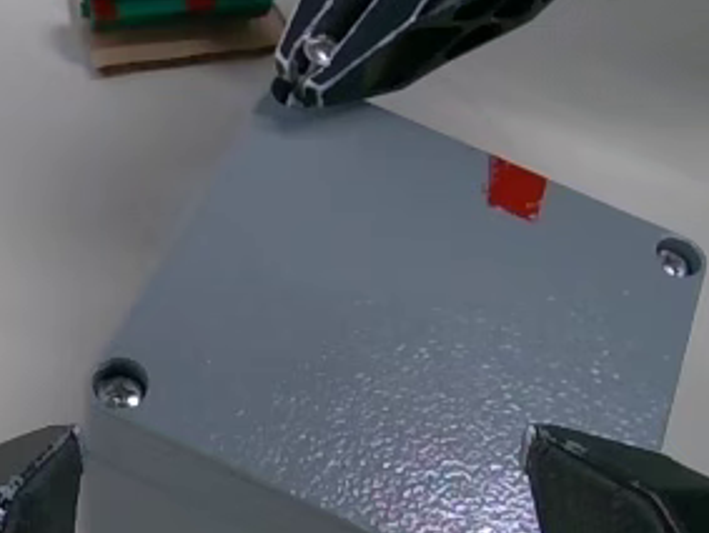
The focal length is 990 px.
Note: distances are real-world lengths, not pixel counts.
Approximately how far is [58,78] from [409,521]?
0.157 m

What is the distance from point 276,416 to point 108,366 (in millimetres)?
25

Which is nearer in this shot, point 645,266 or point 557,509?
point 557,509

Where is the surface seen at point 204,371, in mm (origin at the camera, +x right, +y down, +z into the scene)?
(-21, 15, 136)

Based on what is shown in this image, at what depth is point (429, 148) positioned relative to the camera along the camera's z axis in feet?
0.550

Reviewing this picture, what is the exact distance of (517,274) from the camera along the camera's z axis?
0.160 meters

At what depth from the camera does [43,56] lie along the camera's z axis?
0.243m

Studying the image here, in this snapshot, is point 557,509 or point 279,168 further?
point 279,168

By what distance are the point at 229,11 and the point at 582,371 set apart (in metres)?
0.142

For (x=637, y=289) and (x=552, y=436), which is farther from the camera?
(x=637, y=289)

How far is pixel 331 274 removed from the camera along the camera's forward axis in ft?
0.498

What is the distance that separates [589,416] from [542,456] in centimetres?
5.3

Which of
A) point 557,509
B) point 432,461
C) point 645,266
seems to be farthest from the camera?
point 645,266

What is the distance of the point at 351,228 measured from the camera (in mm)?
157

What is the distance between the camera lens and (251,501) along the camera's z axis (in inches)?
5.27

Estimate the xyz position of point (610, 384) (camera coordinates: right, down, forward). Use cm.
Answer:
(3.8, 1.8, 15.3)

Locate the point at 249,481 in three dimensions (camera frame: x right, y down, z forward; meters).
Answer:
(-0.014, 0.029, 0.130)

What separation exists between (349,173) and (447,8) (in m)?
0.029

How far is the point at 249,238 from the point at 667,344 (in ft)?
0.220

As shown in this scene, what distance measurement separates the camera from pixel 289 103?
0.166 m

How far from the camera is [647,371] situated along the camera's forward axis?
0.156 meters

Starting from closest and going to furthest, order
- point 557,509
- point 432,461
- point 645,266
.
point 557,509 < point 432,461 < point 645,266

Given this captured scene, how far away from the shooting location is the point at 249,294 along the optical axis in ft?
0.479
